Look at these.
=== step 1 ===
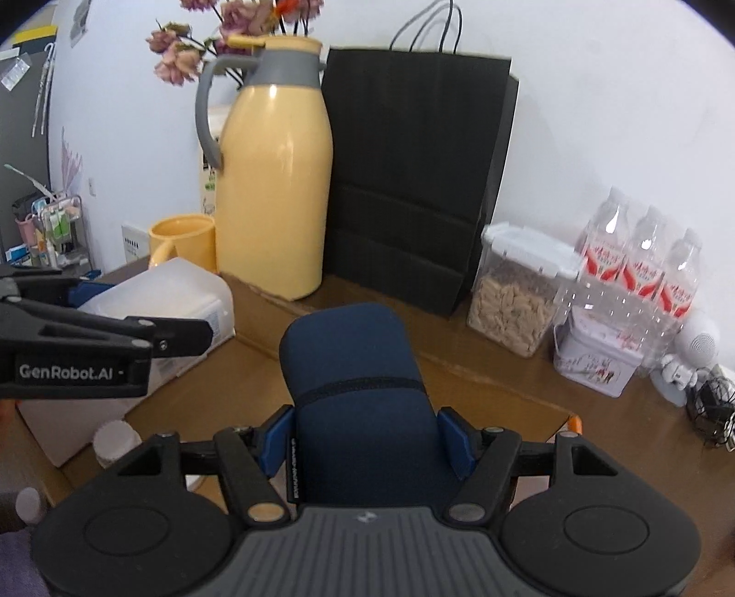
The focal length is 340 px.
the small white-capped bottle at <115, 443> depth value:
186 millimeters
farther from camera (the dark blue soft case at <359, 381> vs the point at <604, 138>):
The point at <604, 138>
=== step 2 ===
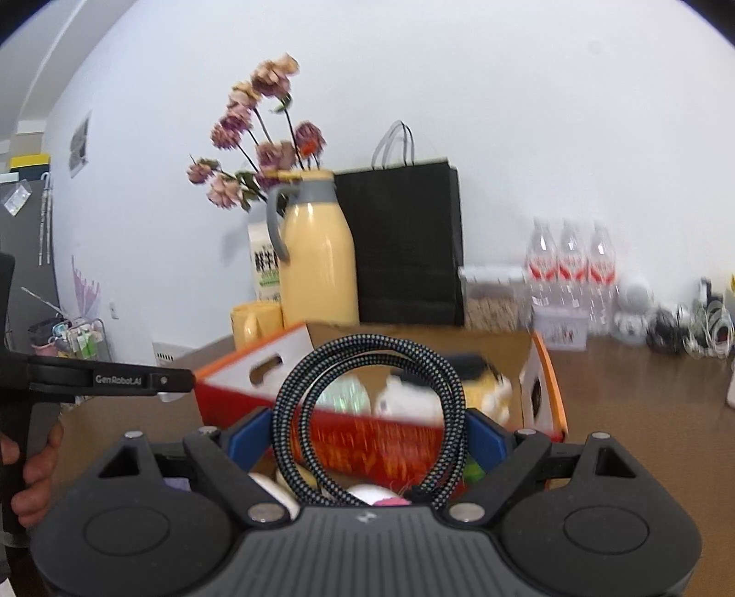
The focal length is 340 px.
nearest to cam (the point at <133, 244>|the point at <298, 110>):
The point at <298, 110>
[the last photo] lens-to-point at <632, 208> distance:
507 millimeters
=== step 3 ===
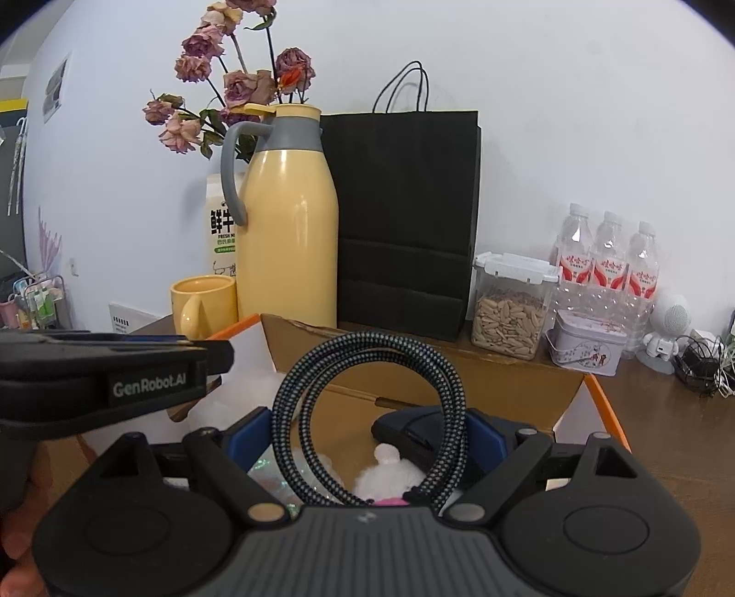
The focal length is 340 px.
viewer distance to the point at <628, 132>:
368 millimeters
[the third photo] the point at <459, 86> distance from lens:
451 millimeters
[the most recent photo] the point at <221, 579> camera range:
37 millimeters
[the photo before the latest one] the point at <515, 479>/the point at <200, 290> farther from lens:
The point at <200, 290>
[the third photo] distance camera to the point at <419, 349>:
136 millimeters
